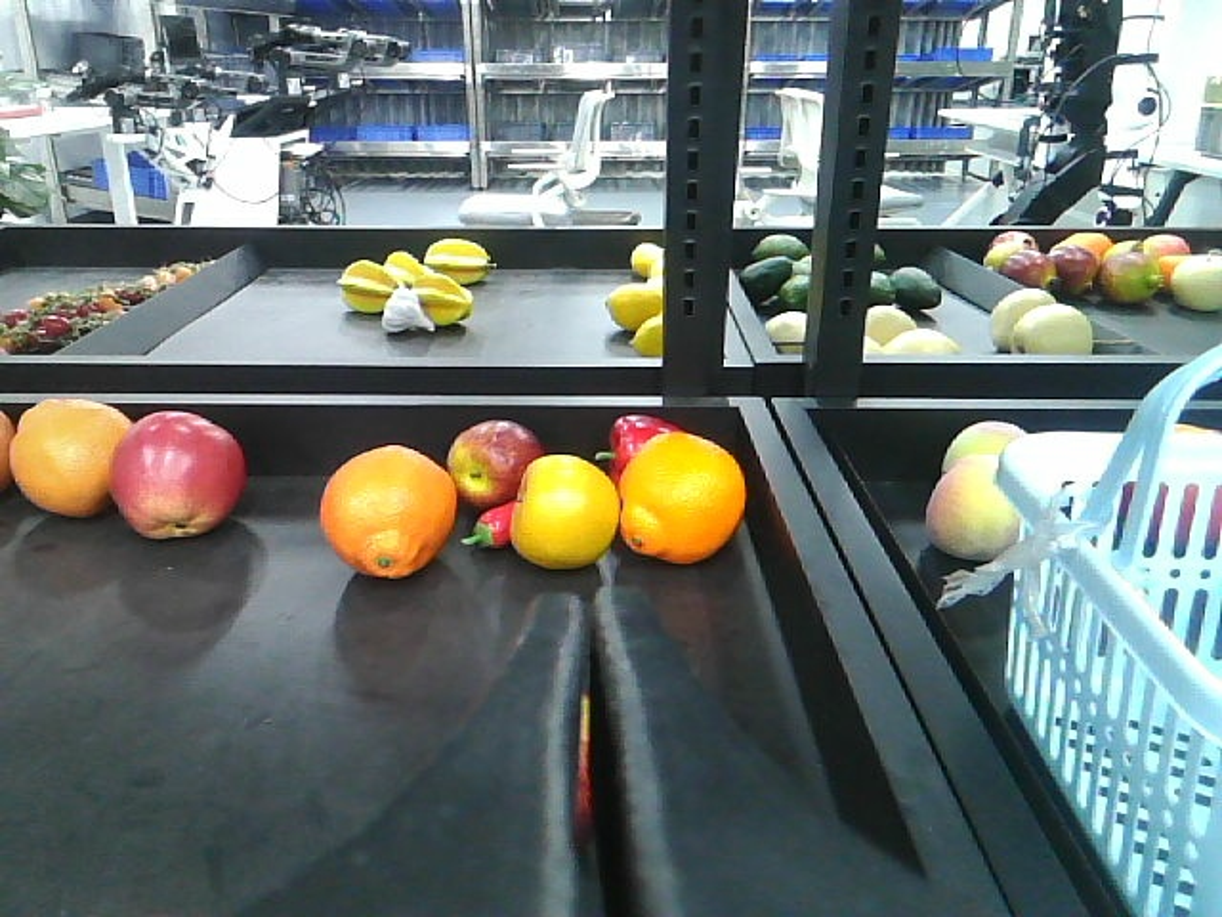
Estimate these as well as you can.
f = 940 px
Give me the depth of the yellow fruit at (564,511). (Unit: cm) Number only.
65.7
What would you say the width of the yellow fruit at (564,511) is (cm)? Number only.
7.4
